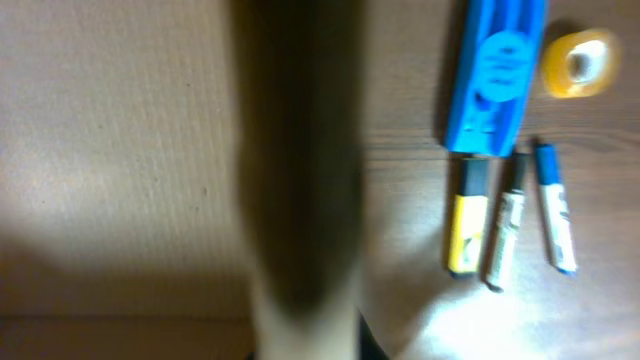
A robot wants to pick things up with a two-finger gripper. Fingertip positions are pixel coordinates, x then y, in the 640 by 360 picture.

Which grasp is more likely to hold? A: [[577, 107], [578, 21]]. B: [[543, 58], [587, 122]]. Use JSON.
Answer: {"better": "A", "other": "slips"}

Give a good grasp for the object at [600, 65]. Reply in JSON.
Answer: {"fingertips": [[578, 107], [580, 21]]}

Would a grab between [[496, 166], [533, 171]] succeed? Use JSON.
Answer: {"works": false, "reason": "off_balance"}

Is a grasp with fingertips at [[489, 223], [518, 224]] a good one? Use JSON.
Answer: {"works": true}

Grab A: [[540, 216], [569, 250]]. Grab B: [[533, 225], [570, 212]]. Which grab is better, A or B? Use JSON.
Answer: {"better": "B", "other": "slips"}

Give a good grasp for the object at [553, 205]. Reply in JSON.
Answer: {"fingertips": [[528, 222], [572, 202]]}

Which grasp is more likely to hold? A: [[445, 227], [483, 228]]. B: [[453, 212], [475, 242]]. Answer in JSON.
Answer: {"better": "A", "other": "too_narrow"}

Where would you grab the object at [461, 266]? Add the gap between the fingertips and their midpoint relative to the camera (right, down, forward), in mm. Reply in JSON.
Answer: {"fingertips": [[443, 221], [486, 218]], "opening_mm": 45, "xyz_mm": [136, 37, 306]}

